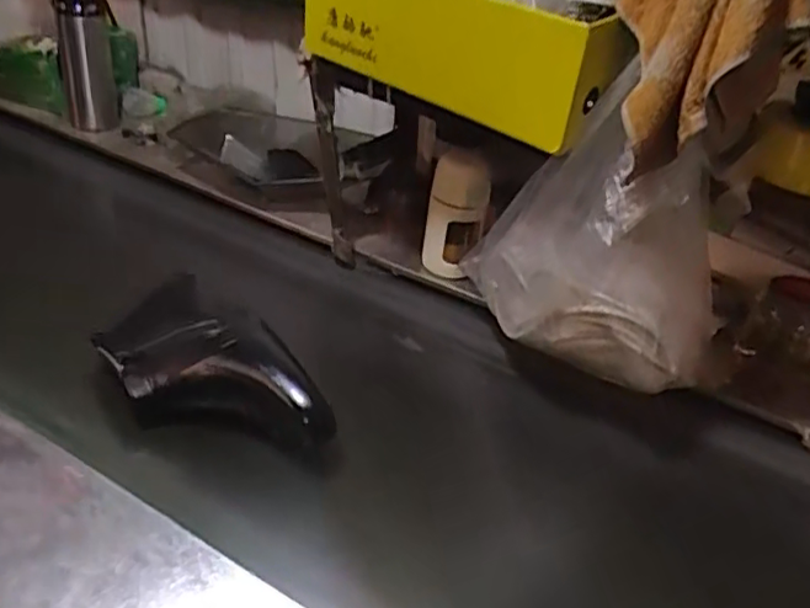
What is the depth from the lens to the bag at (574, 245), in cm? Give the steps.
Opposite edges: (697, 138), (522, 342)
Actual span across the view: about 27.1 cm
Span in the image = sqrt((697 - 522)^2 + (342 - 138)^2) = 269 px
Focal length: about 730 px
Depth = focal length * actual span / span in the image = 730 * 27.1 / 269 = 73.5 cm
